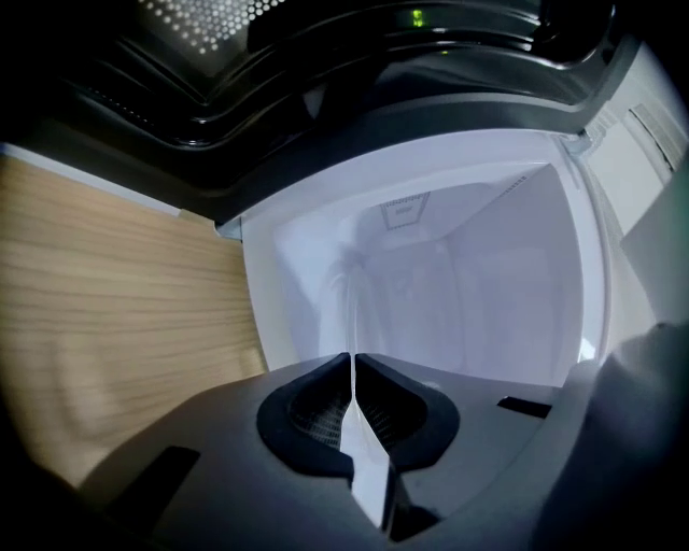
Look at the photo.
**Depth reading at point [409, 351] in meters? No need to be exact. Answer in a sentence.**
It's roughly 0.32 meters from the lens.

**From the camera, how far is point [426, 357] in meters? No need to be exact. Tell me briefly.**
Estimated at 0.31 meters.

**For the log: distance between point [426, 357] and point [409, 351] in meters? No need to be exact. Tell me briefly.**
About 0.04 meters, straight-line.

